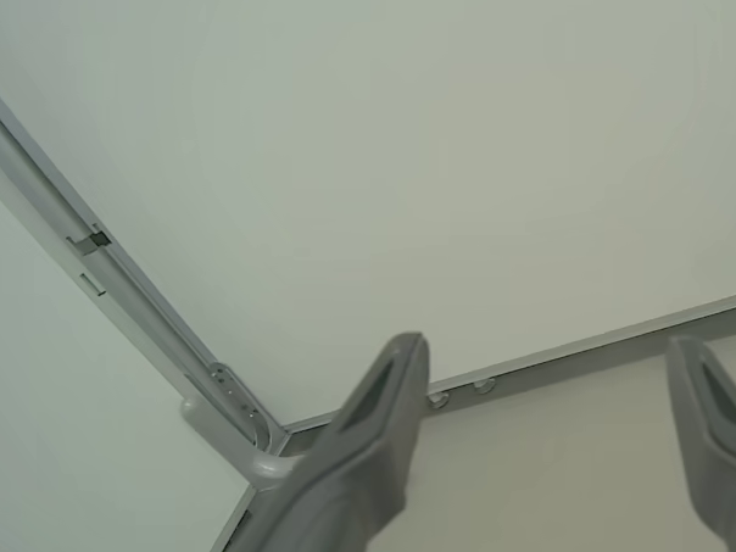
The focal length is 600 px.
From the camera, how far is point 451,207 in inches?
30.78

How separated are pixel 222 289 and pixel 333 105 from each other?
348mm

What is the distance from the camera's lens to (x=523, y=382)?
942 mm

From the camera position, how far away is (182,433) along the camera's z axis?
2.997 feet

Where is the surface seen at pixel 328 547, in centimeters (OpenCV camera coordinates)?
(-0.5, 3.3, 7.4)

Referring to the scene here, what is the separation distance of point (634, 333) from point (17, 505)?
29.81 inches

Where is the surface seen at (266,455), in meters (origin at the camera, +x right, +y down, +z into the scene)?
(-0.151, 0.276, 0.971)

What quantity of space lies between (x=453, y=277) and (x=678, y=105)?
0.368m

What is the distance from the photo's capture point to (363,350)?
95.0 cm

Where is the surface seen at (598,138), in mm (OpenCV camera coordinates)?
(269, -165, 675)

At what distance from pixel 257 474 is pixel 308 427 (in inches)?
5.39

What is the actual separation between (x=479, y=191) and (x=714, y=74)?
30.9cm

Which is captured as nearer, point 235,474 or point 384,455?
point 384,455

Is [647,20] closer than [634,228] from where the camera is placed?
Yes

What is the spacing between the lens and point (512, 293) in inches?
32.17

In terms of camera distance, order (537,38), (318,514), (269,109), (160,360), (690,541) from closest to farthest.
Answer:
(318,514) → (690,541) → (537,38) → (269,109) → (160,360)

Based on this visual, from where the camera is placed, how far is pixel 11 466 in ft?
2.404

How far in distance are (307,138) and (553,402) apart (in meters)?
0.503

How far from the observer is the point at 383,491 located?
87mm

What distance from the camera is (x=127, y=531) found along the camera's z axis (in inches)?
31.73

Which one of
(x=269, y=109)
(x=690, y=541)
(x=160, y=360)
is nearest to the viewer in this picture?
(x=690, y=541)

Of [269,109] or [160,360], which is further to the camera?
[160,360]

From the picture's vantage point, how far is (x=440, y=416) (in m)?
0.998
